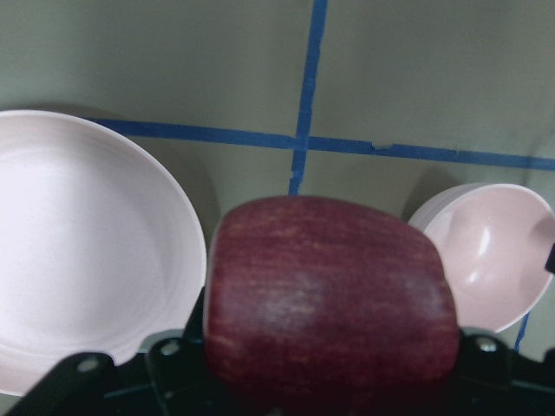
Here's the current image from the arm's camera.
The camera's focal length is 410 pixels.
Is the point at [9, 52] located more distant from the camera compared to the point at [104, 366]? yes
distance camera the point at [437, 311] About 110 millimeters from the camera.
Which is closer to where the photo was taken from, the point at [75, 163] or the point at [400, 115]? The closer one is the point at [75, 163].
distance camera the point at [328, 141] I'd estimate 296 millimeters.
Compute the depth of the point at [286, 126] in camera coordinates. Close to 287 millimeters.
